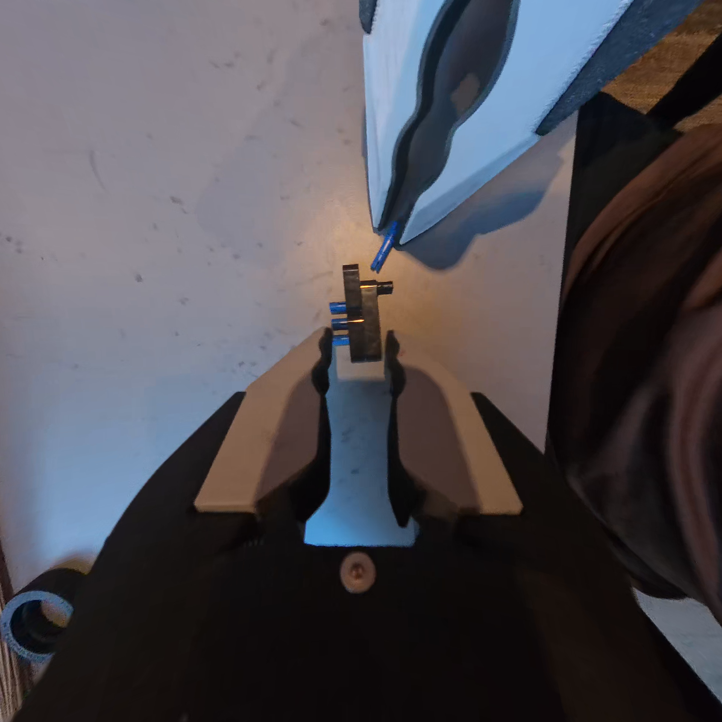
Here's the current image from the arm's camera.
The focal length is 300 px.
> Compared with pixel (61, 258), is pixel (156, 517) farther from the camera? Reply YES or NO.
NO
> Taking depth into account, what's the distance between pixel (533, 163) and pixel (61, 258)? A rough figure will do.
24 cm
> What's the camera's distance to pixel (173, 392)? A rough figure will do.
16 cm
> camera-to-pixel (565, 434) minus camera-to-pixel (106, 319)? A rough figure will do.
7 cm
